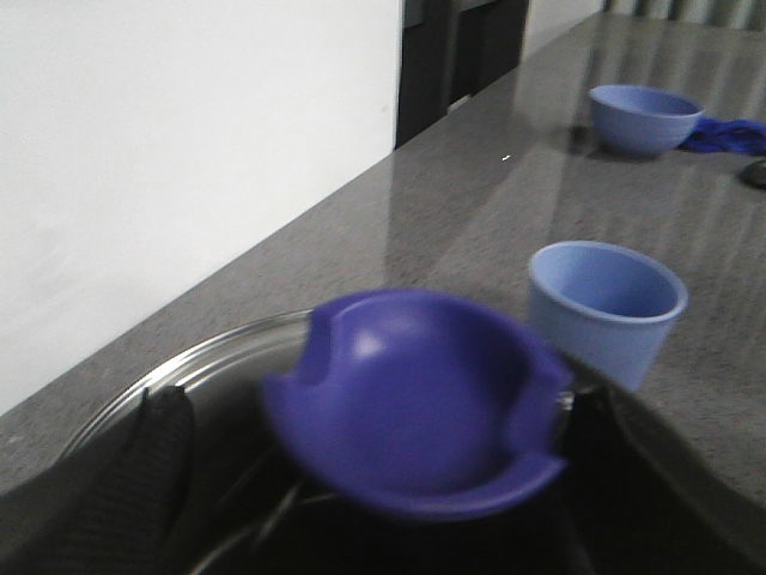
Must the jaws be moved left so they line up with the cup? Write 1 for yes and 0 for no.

0

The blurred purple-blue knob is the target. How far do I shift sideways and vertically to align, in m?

Move 0.007 m to the right and 0.005 m up.

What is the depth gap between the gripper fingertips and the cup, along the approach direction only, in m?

Close to 0.227 m.

